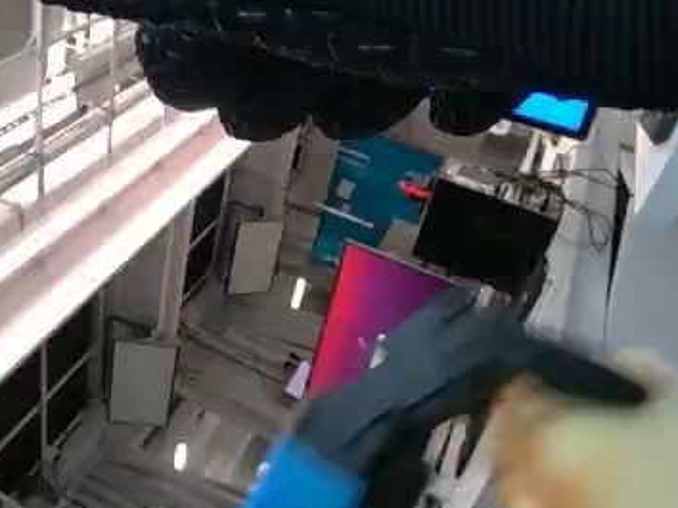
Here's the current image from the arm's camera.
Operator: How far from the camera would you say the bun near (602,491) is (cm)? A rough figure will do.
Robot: The depth is 21 cm.
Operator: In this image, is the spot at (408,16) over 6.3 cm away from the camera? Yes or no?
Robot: yes
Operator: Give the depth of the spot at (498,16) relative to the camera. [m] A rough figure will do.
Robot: Its depth is about 0.10 m.
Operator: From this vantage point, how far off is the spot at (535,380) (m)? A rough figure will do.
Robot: It's roughly 0.22 m from the lens.
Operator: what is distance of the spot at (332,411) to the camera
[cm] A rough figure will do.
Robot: Looks like 22 cm.
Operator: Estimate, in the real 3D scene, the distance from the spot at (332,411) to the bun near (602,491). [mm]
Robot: I get 72 mm.
